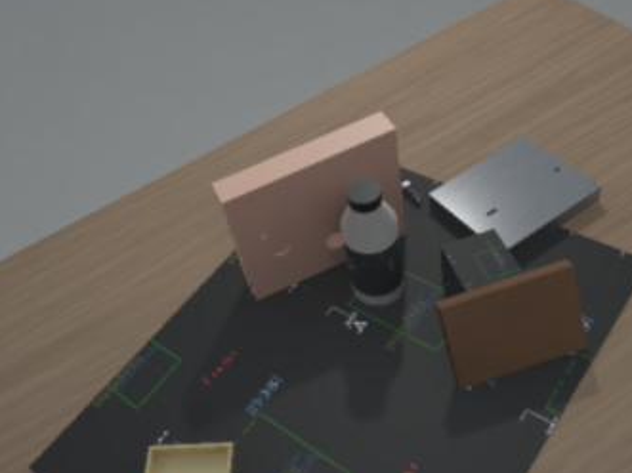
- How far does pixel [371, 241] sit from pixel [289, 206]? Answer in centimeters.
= 8.4
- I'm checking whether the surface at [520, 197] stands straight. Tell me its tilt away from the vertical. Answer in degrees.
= 90
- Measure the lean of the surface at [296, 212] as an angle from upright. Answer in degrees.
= 0
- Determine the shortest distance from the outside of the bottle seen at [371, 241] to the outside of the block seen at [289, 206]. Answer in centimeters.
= 1.8
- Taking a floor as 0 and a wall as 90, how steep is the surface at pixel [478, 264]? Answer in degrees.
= 0
